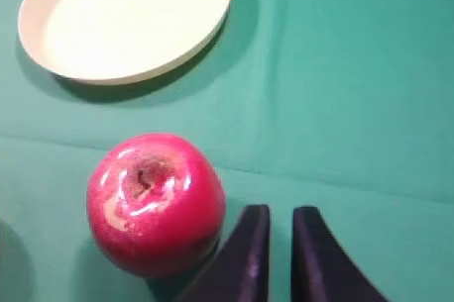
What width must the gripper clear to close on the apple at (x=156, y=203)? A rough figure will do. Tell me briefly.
7 centimetres wide.
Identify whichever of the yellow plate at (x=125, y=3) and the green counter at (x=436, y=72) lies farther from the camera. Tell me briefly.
The yellow plate is deeper.
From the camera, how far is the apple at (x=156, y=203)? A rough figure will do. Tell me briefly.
Maybe 25 centimetres.
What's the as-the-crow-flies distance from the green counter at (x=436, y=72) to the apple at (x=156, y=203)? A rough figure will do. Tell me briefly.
Roughly 23 centimetres.
